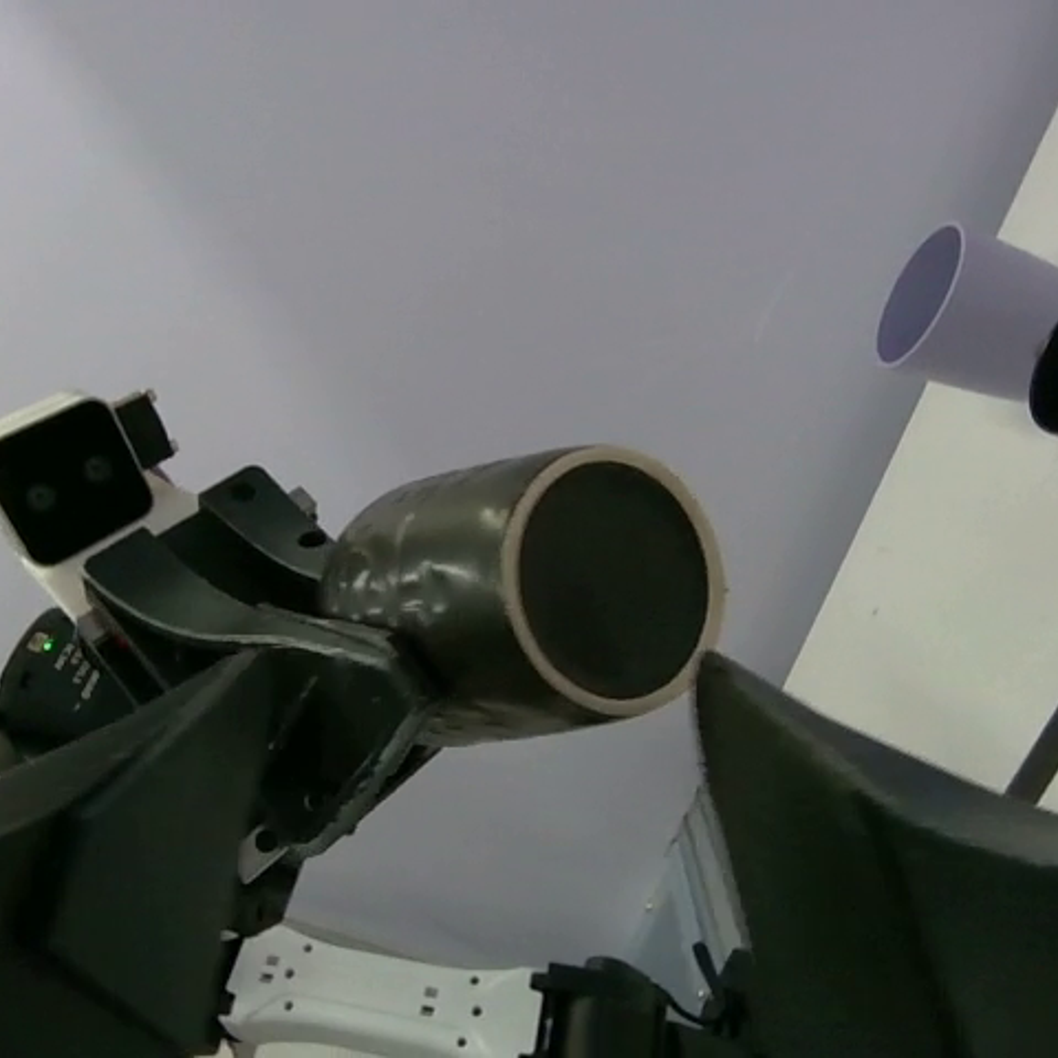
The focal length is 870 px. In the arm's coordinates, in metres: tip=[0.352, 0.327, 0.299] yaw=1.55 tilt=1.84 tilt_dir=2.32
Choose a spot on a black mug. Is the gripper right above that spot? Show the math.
Black mug: pixel (552, 578)
Spot straight below the gripper: (536, 669)
Offset right in the picture ≈ 0.015 m
Offset up in the picture ≈ 0.006 m
Picture right, in the arm's axes = (cos(yaw), sin(yaw)) = (cos(1.55), sin(1.55)) = (0.021, 1.000)
Picture up, in the arm's axes = (-sin(yaw), cos(yaw)) = (-1.000, 0.021)
Move = offset right × picture right + offset up × picture up = 0.015 × (0.021, 1.000) + 0.006 × (-1.000, 0.021) = (-0.006, 0.015) m
Target = tip + move = (0.352, 0.327) + (-0.006, 0.015) = (0.346, 0.342) m
Length of the move = √((-0.006)² + 0.015²) = 0.016 m
Lined up (within 0.02 m)? 0.016 < 0.02, so yes
